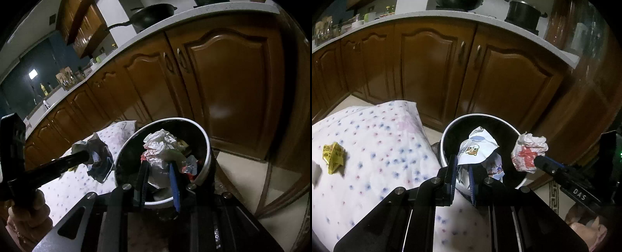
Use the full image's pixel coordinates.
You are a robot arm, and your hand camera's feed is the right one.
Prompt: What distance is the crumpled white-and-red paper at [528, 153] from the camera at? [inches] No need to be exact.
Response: The camera is 7in from the crumpled white-and-red paper at [528, 153].

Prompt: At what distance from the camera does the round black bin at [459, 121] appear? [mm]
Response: Roughly 271mm from the viewpoint.

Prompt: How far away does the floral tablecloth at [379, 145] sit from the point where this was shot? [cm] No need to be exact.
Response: Estimated at 20cm.

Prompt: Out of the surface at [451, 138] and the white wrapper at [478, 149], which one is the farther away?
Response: The surface at [451, 138] is more distant.

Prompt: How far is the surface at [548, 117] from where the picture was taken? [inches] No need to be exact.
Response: I'd say 22in.

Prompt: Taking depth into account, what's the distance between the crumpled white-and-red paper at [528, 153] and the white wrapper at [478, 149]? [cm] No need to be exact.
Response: My estimate is 10cm.

